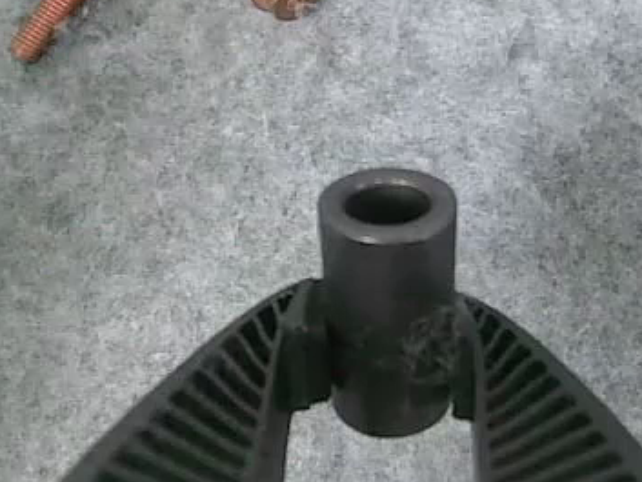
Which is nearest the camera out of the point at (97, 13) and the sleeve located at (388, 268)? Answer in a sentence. Comparing the point at (97, 13) and the sleeve located at (388, 268), the smaller distance from the camera belongs to the sleeve located at (388, 268).
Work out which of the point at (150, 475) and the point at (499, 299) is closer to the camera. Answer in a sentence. Of the point at (150, 475) and the point at (499, 299), the one in front from the camera's view is the point at (150, 475).
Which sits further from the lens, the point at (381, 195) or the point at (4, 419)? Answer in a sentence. Depth comparison of the point at (4, 419) and the point at (381, 195): the farther is the point at (4, 419).
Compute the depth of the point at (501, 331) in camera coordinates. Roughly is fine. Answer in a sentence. The point at (501, 331) lies at roughly 12 cm from the camera.
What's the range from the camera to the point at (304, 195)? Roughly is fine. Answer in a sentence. Measured from the camera, the point at (304, 195) is 23 cm away.
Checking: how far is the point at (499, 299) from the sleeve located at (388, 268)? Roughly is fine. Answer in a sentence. The sleeve located at (388, 268) lies at a distance from the point at (499, 299) of about 10 cm.
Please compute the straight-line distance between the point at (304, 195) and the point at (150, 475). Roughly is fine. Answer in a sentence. Measured in 3D, the distance from the point at (304, 195) to the point at (150, 475) is 14 cm.
